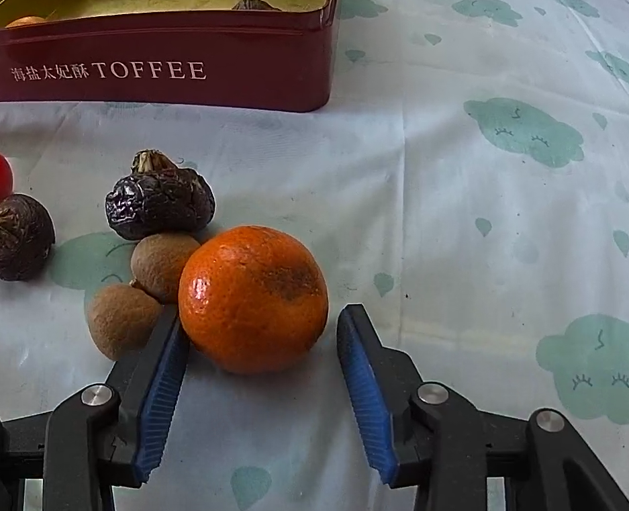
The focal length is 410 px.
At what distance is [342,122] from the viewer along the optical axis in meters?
0.181

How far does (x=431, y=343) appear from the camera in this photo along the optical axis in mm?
131

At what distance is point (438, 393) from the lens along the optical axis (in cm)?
8.1

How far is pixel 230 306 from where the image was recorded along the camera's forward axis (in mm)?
98

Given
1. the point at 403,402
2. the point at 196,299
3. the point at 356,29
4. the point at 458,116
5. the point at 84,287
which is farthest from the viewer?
the point at 356,29

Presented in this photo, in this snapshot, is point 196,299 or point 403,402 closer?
point 403,402

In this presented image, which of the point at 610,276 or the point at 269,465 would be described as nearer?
the point at 269,465

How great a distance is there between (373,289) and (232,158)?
0.080m

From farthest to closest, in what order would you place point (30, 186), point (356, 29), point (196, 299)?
point (356, 29), point (30, 186), point (196, 299)

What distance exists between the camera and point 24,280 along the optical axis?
0.132 metres

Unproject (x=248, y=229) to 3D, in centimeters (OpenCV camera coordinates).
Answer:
(-1.8, -0.7, 11.0)

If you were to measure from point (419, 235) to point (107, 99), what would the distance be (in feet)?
0.548

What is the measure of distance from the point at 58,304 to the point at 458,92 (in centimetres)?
21.1

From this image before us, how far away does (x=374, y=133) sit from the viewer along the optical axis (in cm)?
17.8

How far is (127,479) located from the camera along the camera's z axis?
62mm

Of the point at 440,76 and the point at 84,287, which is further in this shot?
the point at 440,76

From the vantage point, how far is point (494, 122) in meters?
0.188

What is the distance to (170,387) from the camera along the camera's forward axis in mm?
92

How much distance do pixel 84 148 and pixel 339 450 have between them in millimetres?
168

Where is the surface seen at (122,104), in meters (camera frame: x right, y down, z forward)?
(-0.097, -0.076, 0.185)

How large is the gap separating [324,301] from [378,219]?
0.055 m

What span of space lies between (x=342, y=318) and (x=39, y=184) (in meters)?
0.147

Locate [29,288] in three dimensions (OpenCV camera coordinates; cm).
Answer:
(-10.8, 1.5, 13.1)
